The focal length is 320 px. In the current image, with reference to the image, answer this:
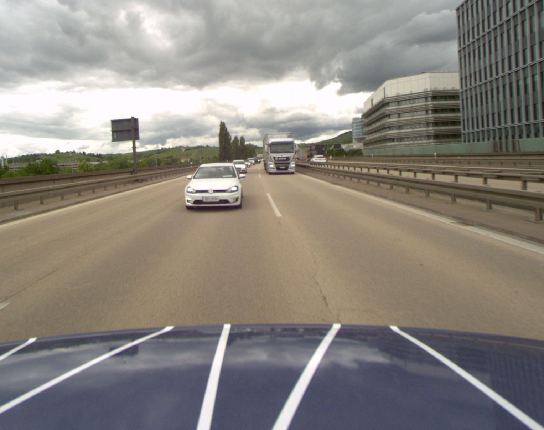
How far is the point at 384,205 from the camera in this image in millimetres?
11335

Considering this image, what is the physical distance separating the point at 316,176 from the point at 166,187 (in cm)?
1180

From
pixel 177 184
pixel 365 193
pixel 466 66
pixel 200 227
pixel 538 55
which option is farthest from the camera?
pixel 466 66

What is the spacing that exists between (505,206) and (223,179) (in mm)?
7074

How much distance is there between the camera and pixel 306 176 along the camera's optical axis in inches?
1071

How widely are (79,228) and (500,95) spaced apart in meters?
69.7

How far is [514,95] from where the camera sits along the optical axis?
182 feet

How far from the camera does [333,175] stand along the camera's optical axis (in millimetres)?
22746

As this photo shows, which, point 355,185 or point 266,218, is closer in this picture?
point 266,218

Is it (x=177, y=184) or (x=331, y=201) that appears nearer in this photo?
(x=331, y=201)

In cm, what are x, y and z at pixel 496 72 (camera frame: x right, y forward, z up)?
(3742, 5783, 2450)

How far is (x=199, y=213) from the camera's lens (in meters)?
10.1

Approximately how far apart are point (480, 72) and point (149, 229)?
73.2 m

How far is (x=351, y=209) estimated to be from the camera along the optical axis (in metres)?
10.8

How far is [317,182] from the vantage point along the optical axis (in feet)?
69.6

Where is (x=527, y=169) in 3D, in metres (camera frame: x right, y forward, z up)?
(17.19, 24.79, 3.36)

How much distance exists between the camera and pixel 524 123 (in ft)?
174

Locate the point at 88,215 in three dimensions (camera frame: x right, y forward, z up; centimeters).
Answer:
(-595, 981, -5)

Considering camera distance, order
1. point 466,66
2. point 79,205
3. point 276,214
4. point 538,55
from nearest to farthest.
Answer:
point 276,214
point 79,205
point 538,55
point 466,66

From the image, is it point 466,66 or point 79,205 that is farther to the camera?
point 466,66

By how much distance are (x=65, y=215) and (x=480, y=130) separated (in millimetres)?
73181

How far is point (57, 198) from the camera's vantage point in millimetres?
13235

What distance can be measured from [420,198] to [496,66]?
61.4m
